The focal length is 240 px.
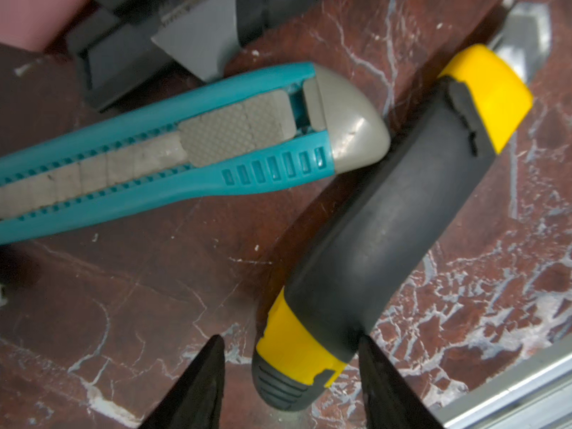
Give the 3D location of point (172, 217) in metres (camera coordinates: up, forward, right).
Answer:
(-0.001, 0.096, -0.044)

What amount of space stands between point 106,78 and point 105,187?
0.031m

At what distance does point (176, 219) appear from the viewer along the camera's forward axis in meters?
0.096

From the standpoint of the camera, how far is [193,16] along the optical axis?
66 mm

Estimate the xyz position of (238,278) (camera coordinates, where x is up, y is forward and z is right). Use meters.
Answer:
(-0.026, 0.104, -0.020)

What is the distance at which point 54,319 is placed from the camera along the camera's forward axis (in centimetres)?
11.0

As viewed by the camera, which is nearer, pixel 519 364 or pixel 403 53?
pixel 403 53

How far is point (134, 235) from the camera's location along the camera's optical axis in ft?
0.322

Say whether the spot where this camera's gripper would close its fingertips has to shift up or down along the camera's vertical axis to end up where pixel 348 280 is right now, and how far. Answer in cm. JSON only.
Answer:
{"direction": "up", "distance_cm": 2.9}

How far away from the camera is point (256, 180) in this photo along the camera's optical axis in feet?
0.256

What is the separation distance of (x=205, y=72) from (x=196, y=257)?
65 mm

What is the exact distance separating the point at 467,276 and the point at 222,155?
0.112 m

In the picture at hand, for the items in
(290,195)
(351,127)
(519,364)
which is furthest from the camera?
(519,364)

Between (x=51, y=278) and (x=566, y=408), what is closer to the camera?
(x=51, y=278)

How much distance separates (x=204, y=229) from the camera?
0.319 feet

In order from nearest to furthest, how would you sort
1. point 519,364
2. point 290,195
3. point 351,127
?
point 351,127 → point 290,195 → point 519,364

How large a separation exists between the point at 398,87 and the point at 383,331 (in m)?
0.098

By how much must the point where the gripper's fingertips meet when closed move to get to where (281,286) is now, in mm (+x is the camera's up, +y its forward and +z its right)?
(21, 10, -6)

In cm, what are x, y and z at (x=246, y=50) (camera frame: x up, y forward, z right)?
(5.1, 8.0, -1.3)

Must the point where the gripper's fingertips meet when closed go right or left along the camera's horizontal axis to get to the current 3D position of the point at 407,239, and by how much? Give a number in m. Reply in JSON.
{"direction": "right", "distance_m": 0.038}

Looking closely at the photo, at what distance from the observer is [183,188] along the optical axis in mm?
78

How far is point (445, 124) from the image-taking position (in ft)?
0.237

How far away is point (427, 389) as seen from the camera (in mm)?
123

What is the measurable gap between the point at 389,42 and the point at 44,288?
16.2 cm

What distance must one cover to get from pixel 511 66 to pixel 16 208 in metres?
0.167

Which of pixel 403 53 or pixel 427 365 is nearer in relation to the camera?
pixel 403 53

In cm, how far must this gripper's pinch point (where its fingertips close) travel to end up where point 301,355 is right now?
0.7
